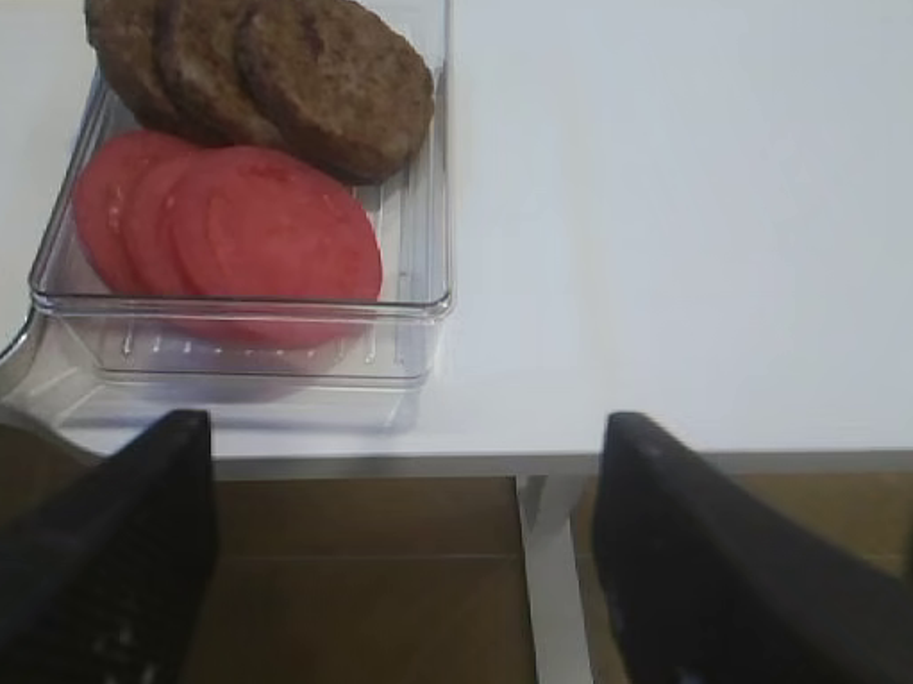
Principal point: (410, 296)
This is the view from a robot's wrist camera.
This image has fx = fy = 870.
pos of the brown patty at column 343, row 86 relative to cam, x right, y down, z forward, in centimetres
(-2.7, -8.4, 35.1)
Relative to the camera, what is the 3D location of the red tomato slice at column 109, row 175? Give three values in centimetres along the axes x right, y down, z forward.
(-10.5, -4.2, 30.5)
